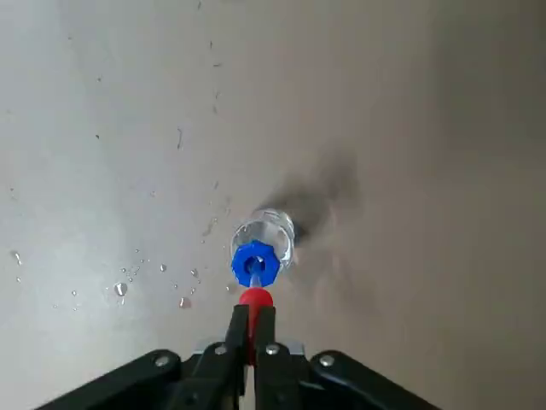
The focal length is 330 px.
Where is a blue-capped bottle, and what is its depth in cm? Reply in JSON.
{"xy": [262, 243], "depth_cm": 26.0}
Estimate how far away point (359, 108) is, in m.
0.320
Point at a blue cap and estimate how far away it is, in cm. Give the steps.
Location: (254, 258)
Endpoints: (246, 244), (264, 286)
Size in pixels = sqrt((264 - 246)^2 + (286 - 244)^2) = 46 px
Physical size: about 3.3 cm
Distance from the camera = focal length * physical size / size in pixels = 330 * 3.3 / 46 = 23.7 cm
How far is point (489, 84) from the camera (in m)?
0.310
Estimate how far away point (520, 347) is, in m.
0.359
